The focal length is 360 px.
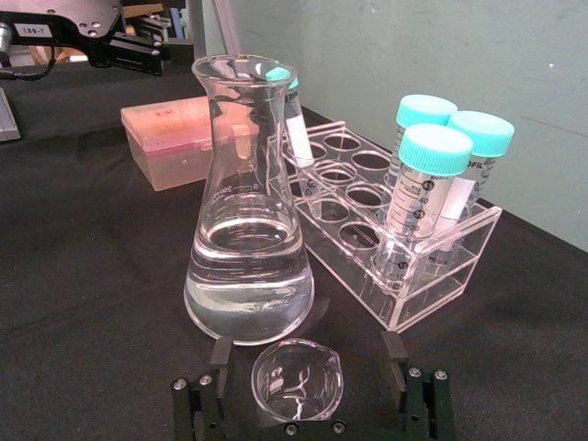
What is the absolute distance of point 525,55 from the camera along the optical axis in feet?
1.989

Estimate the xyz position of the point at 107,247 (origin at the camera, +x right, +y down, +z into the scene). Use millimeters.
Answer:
(-143, 20, 280)

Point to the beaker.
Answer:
[296,378]

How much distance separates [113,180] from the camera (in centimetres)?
35.3

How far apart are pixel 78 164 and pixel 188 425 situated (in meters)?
0.341

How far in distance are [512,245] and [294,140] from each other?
0.685 feet

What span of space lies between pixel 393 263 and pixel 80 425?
0.187 meters

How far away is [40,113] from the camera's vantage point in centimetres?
46.4

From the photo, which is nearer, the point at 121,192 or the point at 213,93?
the point at 213,93

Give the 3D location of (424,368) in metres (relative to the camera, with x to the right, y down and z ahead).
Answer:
(0.079, 0.088, 0.215)

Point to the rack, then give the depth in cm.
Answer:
(398, 310), 21.8 cm

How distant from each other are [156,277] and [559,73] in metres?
0.676

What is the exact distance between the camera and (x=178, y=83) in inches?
23.55

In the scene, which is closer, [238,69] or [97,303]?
[238,69]

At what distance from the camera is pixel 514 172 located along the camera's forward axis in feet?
2.265

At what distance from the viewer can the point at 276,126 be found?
0.163m

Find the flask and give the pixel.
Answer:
[247, 231]

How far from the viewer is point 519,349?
9.00 inches

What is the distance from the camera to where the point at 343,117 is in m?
1.011

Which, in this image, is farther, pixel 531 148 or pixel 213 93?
pixel 531 148
